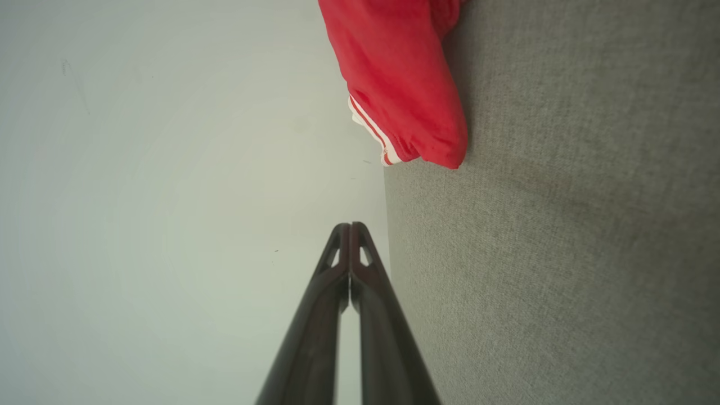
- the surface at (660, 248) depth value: 81 mm
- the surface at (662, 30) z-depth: 76 mm
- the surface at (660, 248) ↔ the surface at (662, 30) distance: 66 mm
